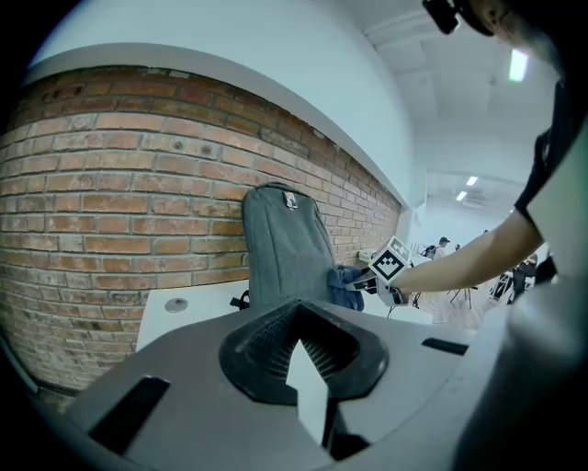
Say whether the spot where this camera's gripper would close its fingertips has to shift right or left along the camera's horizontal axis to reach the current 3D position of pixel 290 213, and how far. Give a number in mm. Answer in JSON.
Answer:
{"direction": "left", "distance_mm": 27}

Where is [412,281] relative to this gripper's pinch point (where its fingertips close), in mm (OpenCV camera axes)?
(255, 56, 144)

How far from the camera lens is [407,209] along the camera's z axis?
1857mm

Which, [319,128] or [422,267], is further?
[319,128]

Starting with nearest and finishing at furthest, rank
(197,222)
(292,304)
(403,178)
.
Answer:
(292,304), (197,222), (403,178)

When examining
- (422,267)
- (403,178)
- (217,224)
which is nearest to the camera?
(422,267)

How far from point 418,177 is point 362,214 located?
1665mm

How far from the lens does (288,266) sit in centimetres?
30.7

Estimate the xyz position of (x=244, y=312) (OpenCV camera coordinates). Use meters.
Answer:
(-0.035, 0.053, 0.083)

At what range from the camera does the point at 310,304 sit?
0.097 m

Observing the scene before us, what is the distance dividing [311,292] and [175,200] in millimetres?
453

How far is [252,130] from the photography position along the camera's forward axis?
40.5cm

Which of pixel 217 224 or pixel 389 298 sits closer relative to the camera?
pixel 389 298

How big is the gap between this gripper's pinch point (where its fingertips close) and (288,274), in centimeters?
19.4

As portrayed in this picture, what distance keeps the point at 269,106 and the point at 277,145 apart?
0.163 m

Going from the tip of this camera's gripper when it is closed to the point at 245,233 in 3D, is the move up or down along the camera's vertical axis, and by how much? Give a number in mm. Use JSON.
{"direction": "up", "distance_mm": 56}

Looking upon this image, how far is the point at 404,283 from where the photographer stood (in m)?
0.264

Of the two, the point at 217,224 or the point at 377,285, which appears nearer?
the point at 377,285

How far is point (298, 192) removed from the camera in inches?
20.28

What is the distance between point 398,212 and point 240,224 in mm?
2217

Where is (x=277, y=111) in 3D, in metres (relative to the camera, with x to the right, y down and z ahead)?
(-0.074, -0.481, 0.437)

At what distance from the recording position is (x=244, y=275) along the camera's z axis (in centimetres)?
50.6

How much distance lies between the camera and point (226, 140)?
36.5cm

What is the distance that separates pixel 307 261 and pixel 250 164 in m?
0.375

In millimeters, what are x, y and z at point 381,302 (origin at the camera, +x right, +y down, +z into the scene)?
(343, 275, 476)

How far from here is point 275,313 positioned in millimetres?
84

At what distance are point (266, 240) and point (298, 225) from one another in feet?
0.412
